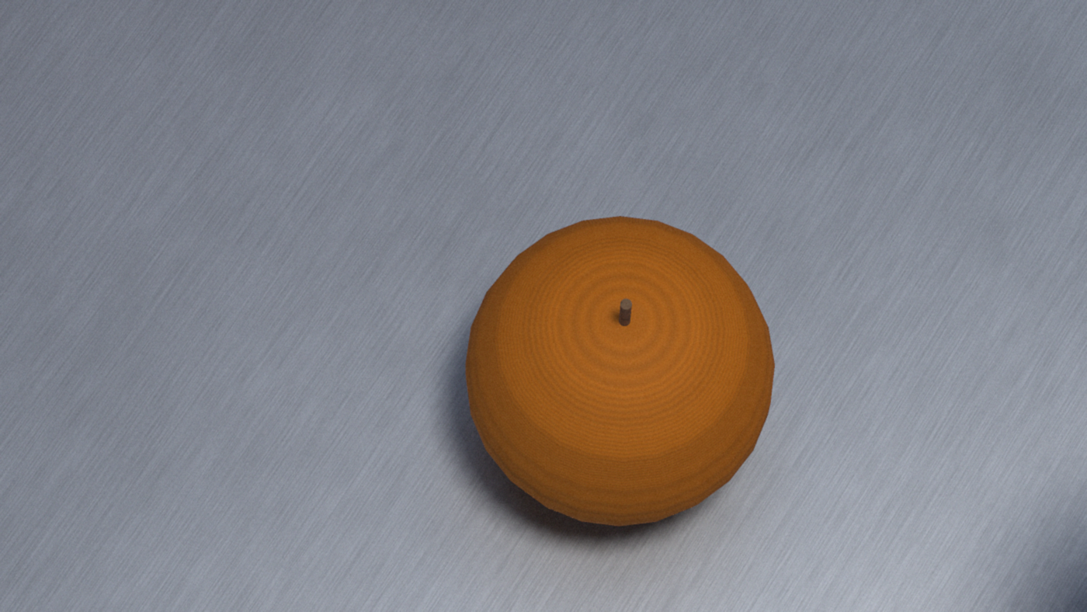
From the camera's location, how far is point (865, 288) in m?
0.795

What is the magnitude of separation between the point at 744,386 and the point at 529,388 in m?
0.047

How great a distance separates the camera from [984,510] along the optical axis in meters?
0.776

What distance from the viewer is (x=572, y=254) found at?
73.4 centimetres

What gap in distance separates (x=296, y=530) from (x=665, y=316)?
0.355 ft

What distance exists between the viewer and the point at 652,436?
722 millimetres

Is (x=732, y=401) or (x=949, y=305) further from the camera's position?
(x=949, y=305)

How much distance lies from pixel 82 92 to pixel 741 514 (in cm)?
19.1

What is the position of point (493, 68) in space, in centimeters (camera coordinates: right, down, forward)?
(-1.2, -5.8, 81.5)

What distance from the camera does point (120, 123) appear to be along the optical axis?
808 mm

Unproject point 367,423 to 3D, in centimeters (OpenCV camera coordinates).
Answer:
(-4.1, 2.8, 78.2)

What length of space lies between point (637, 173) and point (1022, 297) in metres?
0.097

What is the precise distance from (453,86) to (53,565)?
15.2 centimetres

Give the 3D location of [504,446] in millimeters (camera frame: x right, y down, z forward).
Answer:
(-9, 31, 737)

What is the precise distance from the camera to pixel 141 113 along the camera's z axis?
2.655 ft

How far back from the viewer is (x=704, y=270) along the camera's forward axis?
0.735 metres

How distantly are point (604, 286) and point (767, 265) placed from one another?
8.1cm

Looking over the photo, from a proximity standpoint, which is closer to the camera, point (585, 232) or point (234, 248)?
point (585, 232)

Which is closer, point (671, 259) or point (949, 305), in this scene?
point (671, 259)

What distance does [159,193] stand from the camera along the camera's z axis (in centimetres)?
80.2

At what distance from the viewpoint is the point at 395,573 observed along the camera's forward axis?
0.769 meters
